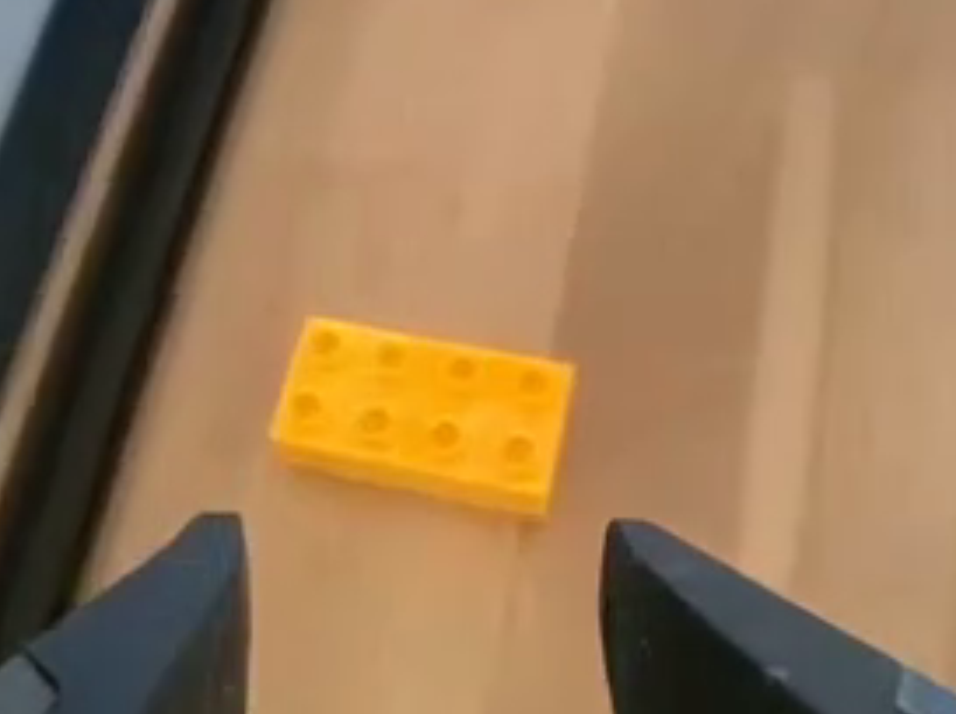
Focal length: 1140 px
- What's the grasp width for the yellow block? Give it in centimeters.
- Side to side, the width of the yellow block is about 3.6 centimeters.
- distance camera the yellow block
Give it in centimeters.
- The estimated depth of the yellow block from the camera is 26.1 centimeters.
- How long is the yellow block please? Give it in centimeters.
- A ruler laid along the yellow block would read about 6.5 centimeters.
